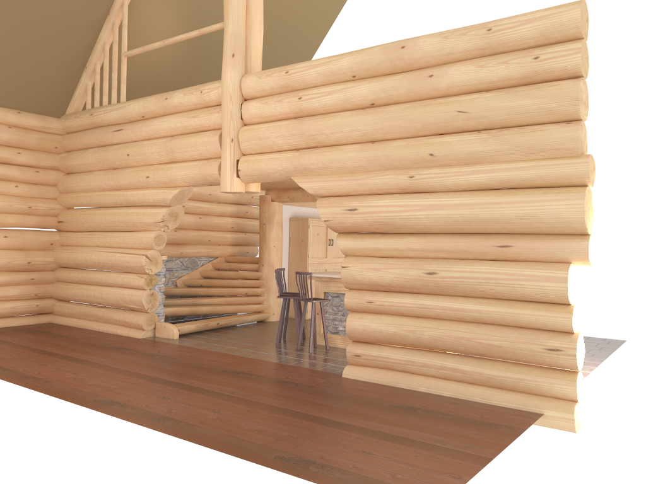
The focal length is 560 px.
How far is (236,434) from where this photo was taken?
5190 millimetres

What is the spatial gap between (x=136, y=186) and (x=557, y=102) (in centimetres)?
752

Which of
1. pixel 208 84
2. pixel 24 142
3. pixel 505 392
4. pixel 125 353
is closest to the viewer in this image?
pixel 505 392

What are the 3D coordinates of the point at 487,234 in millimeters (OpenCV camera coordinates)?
(1969, -94, 6676)

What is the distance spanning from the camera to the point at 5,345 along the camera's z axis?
9331 millimetres

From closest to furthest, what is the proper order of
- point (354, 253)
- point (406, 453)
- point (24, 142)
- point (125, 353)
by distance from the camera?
point (406, 453) → point (354, 253) → point (125, 353) → point (24, 142)

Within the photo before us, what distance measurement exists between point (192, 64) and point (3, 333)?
718 centimetres

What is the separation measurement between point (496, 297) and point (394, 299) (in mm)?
1297

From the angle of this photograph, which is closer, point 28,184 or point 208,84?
point 208,84

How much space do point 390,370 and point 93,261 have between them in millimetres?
6726

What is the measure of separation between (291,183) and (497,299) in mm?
5938

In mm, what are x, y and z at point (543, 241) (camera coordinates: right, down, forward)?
(2455, -4, 6229)

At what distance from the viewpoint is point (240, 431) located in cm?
528

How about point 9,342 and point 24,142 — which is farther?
point 24,142

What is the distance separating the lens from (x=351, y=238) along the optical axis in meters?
7.72

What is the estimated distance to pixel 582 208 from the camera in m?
5.87

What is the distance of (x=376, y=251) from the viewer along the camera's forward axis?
750 centimetres

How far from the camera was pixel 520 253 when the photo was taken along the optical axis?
20.9 feet

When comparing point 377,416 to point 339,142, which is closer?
point 377,416

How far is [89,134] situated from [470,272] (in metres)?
8.48

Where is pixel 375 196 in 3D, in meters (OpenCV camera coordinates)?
(0.69, -0.60, 7.46)

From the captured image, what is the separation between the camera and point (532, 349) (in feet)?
20.2

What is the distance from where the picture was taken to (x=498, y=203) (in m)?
6.39
